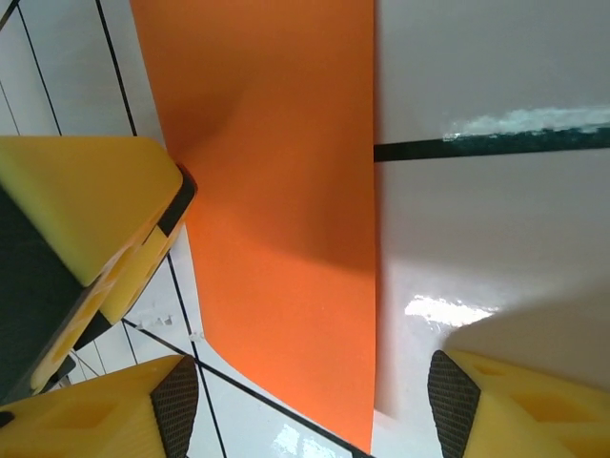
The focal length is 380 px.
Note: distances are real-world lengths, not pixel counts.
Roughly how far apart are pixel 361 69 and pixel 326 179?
1.11 inches

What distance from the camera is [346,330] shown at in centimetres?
11.2

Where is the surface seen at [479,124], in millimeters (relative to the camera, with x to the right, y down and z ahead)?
(33, -21, 71)

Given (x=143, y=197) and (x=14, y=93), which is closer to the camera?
(x=143, y=197)

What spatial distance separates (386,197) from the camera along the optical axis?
0.294ft

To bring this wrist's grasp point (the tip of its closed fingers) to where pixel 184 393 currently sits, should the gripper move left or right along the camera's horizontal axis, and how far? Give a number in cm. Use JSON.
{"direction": "left", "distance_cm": 3.0}

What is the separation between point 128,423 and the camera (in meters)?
0.062

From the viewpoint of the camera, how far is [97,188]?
0.268 ft

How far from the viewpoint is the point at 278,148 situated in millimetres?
107

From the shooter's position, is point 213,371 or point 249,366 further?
point 213,371

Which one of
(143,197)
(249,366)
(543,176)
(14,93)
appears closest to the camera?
(543,176)

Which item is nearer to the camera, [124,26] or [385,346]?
[385,346]

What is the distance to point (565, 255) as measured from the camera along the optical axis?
0.068m

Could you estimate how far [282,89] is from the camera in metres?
0.099

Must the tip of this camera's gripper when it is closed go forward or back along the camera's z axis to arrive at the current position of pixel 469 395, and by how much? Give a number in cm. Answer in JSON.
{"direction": "back", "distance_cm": 2.2}

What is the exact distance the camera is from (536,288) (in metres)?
0.073

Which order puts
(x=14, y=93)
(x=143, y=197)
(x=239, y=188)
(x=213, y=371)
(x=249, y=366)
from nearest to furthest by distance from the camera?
(x=143, y=197) → (x=239, y=188) → (x=249, y=366) → (x=213, y=371) → (x=14, y=93)

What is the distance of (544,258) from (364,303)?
0.047 meters

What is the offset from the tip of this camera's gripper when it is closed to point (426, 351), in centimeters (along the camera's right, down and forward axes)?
(2.9, -0.4, 0.3)

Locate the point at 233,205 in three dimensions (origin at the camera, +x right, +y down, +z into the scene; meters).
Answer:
(-0.024, -0.009, 0.130)

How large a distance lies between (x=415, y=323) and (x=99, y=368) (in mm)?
378

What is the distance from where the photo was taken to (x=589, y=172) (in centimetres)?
6.2

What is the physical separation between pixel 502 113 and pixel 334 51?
40 mm

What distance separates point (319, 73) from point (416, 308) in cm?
6.2

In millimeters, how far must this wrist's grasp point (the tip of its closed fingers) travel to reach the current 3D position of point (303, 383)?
47

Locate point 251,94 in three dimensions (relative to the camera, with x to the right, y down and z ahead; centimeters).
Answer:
(-1.5, -3.9, 10.7)
